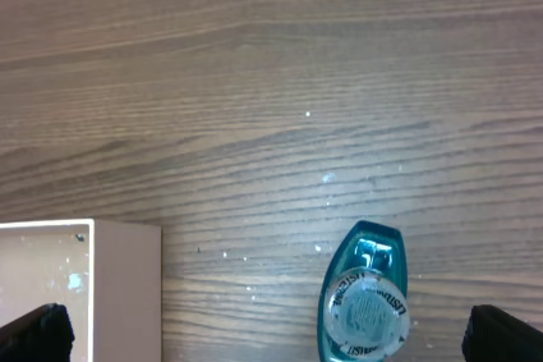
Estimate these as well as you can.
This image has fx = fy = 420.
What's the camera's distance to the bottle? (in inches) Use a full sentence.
The photo places the bottle at a depth of 6.9 inches.
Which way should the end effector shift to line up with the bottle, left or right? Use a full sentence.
To reach the bottle, the hand has to go right.
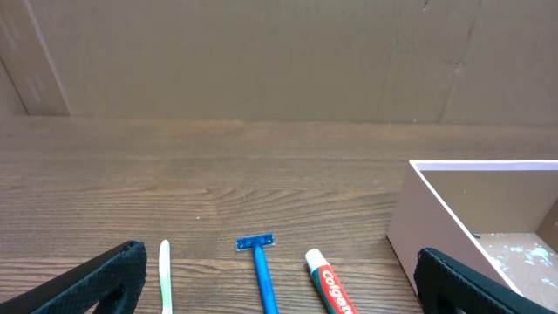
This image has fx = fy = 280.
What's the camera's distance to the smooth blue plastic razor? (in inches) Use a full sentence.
The photo places the smooth blue plastic razor at a depth of 11.8 inches.
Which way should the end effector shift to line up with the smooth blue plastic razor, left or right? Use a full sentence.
To reach the smooth blue plastic razor, the hand has to go left.
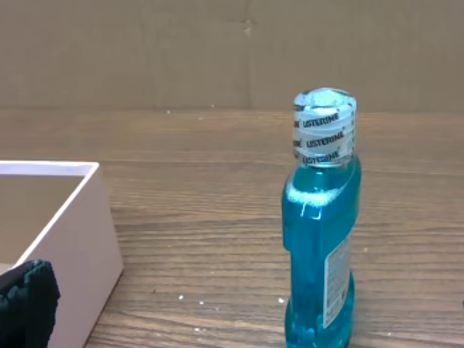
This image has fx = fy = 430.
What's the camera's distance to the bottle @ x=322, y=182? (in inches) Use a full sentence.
The photo places the bottle at a depth of 8.3 inches.
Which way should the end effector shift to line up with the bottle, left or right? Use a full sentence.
To reach the bottle, the hand has to go right.
